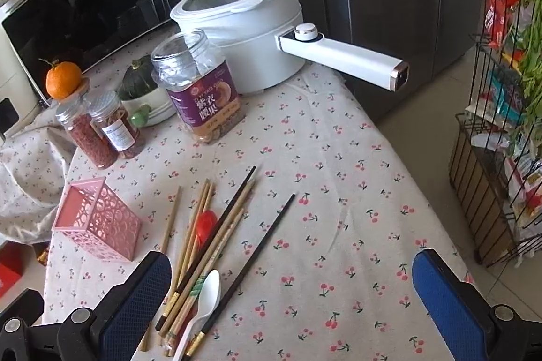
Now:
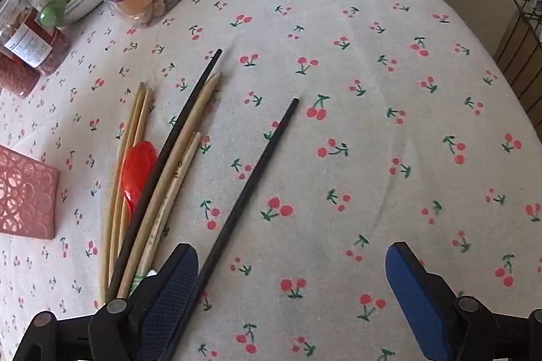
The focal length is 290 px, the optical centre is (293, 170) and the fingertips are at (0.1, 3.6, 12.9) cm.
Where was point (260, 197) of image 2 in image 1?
[273, 239]
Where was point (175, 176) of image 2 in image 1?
[229, 228]
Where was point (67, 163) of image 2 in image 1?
[149, 218]
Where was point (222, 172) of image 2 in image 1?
[254, 228]
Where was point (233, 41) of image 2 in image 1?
[262, 162]
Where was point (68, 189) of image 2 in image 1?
[149, 233]
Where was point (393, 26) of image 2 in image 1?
[347, 155]
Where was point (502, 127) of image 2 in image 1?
[402, 203]
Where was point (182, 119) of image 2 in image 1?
[233, 201]
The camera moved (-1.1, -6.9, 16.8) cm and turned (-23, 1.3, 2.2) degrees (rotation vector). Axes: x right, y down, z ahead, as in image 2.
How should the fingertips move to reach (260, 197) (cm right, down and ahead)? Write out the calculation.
In image 1: (273, 239)
Lens distortion: small
Without the rotation = (273, 239) rotated by (23, -1.3, -2.2) degrees = (267, 122)
Parallax in y = 122 - 197 = -75 px
Pixels from centre = 122 - 170 = -48 px
Depth = (focal length * move down - pixels from centre * move ahead) / parallax = (290 * (-6.9) - (-48) * 16.8) / (-75) = (-2001 - (-806.4)) / (-75) = -1194.6 / (-75) = 15.9 cm
Right of the camera = (x - centre x) * depth / focal length = (260 - 293) * 15.9 / 290 = -1.8 cm
Down from the camera = (y - centre y) * depth / focal length = (197 - 170) * 15.9 / 290 = 1.5 cm
From the fingertips = (right, down, depth) - fingertips = (-1.8, 1.5, 15.9) - (0.1, 3.6, 12.9) = (-1.9, -2.1, 3.0) cm
Between the fingers? no
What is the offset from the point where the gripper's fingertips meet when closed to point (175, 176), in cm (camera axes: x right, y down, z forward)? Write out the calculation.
In image 1: (229, 228)
Lens distortion: small
Without the rotation = (229, 228) rotated by (23, -1.3, -2.2) degrees = (222, 113)
Parallax in y = 113 - 176 = -63 px
Pixels from centre = 113 - 170 = -57 px
Depth = (focal length * move down - pixels from centre * move ahead) / parallax = (290 * (-6.9) - (-57) * 16.8) / (-63) = (-2001 - (-957.6)) / (-63) = -1043.4 / (-63) = 16.6 cm
Right of the camera ~ -7.1 cm
Down from the camera ~ 0.3 cm
From the fingertips = (right, down, depth) - fingertips = (-7.1, 0.3, 16.6) - (0.1, 3.6, 12.9) = (-7.2, -3.3, 3.7) cm
Between the fingers? no
